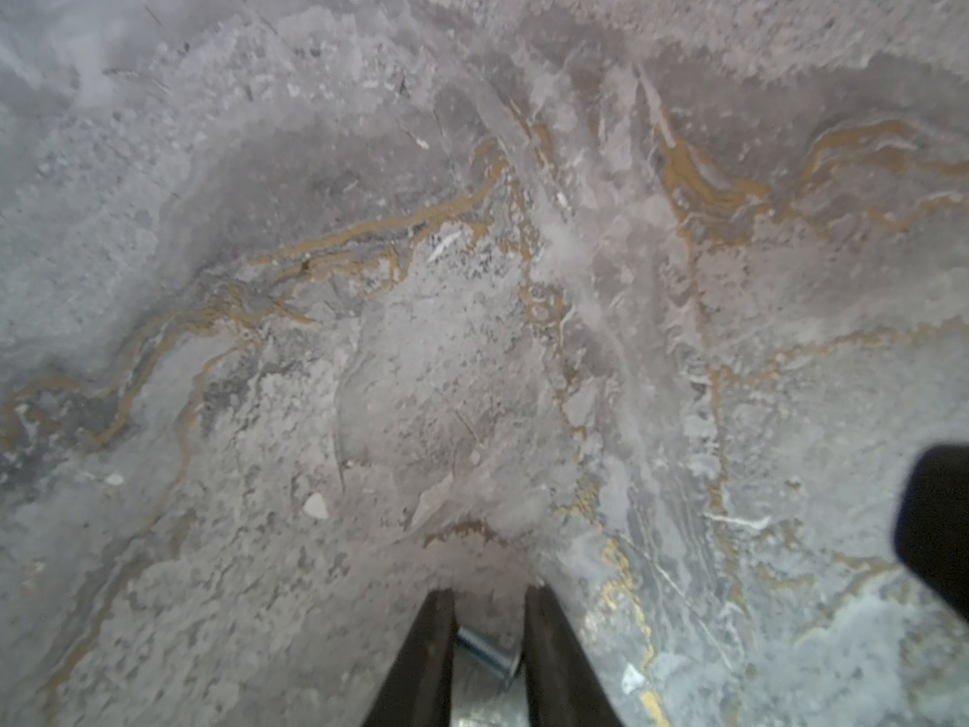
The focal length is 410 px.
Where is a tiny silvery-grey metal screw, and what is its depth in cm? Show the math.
Position in the image: (501, 662)
Endpoints: (465, 626), (515, 673)
Size in the image = √((515 − 465)² + (673 − 626)²) = 69 px
True size ≈ 1.6 cm
Distance = focal length × true size / size in the image = 410 × 1.6 / 69 = 9.5 cm
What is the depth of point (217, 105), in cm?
9.3
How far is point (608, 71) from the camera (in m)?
0.099
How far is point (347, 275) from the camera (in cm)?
9.4
